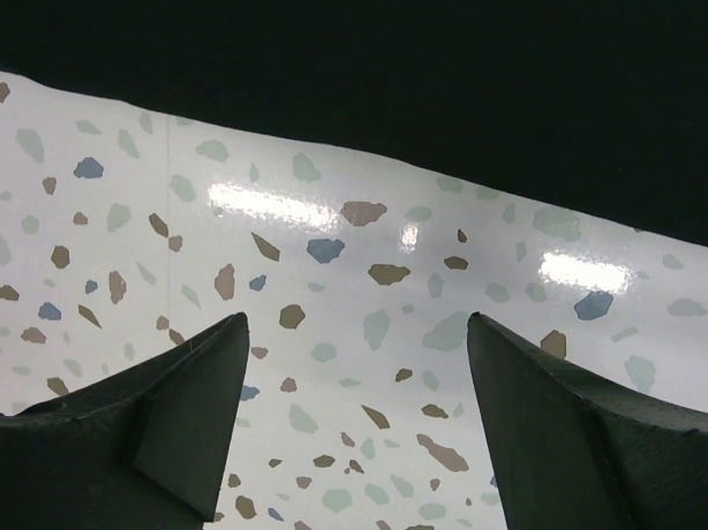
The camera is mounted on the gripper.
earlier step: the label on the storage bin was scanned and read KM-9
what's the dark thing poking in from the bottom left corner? it looks like one of the gripper's fingers.
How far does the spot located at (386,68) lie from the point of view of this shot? ~7.1 inches.
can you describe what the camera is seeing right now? a shiny pale surface with a terrazzo-style pattern of green, brown and blue-grey chips fills most of the view, with bright light reflections on it. a large, very dark area covers the top, and two dark gripper fingers reach in from the bottom corners. nothing is being held between the fingers.
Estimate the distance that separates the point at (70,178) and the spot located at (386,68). ~7.1 inches.
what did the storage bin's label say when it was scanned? KM-9
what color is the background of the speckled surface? white
